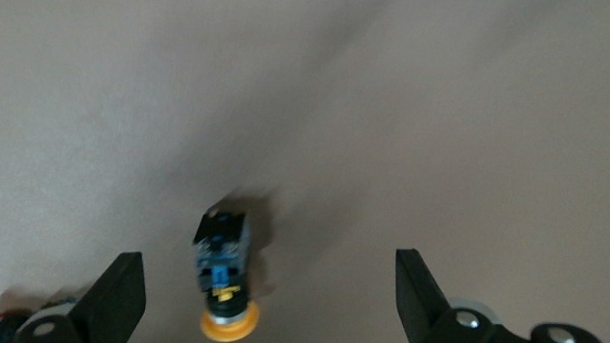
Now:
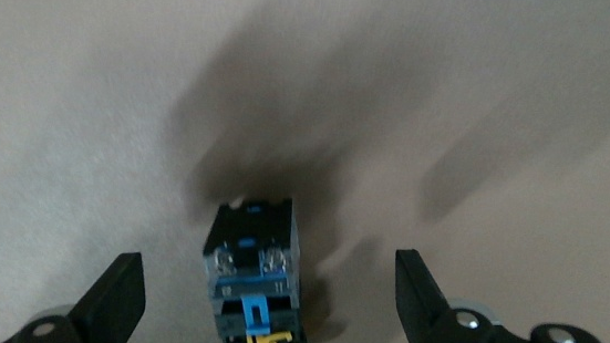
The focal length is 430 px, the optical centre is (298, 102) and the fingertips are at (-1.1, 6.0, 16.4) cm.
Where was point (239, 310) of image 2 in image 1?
[210, 274]
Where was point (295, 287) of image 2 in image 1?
[241, 262]
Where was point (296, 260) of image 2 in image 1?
[244, 248]
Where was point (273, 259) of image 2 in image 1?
[231, 247]
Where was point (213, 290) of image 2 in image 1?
[197, 262]
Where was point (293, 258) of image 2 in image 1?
[242, 247]
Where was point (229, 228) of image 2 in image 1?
[208, 229]
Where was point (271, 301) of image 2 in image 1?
[229, 269]
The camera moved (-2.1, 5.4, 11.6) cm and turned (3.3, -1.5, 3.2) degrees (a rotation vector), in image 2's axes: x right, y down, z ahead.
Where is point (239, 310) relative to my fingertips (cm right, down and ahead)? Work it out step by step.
In image 1: (210, 274)
Lens distortion: small
Without the rotation = (210, 274) rotated by (-3.3, 1.5, -3.2) degrees = (230, 307)
Parallax in x = 230 - 239 = -9 px, too small to triangulate
Depth ~ 14.6 cm
Right of the camera = (x - centre x) * depth / focal length = (239 - 298) * 14.6 / 430 = -2.0 cm
Down from the camera = (y - centre y) * depth / focal length = (310 - 102) * 14.6 / 430 = 7.1 cm
From the fingertips = (right, down, depth) - fingertips = (-2.0, 7.1, 14.6) - (-1.1, 6.0, 16.4) = (-0.9, 1.1, -1.8) cm
Is that point where the fingertips would close? yes
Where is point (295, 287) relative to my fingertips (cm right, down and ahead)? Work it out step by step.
In image 1: (241, 262)
Lens distortion: small
Without the rotation = (241, 262) rotated by (-3.3, 1.5, -3.2) degrees = (261, 293)
Parallax in x = 261 - 295 = -34 px
Pixels from centre = 261 - 298 = -37 px
Depth = (focal length * move right - pixels from centre * move ahead) / parallax = (430 * (-2.1) - (-37) * 11.6) / (-34) = (-903 - (-429.2)) / (-34) = -473.8 / (-34) = 13.9 cm
Right of the camera = (x - centre x) * depth / focal length = (295 - 298) * 13.9 / 430 = -0.1 cm
Down from the camera = (y - centre y) * depth / focal length = (287 - 102) * 13.9 / 430 = 6.0 cm
From the fingertips = (right, down, depth) - fingertips = (-0.1, 6.0, 13.9) - (-1.1, 6.0, 16.4) = (1.0, 0.0, -2.5) cm
Is that point where the fingertips would close? yes
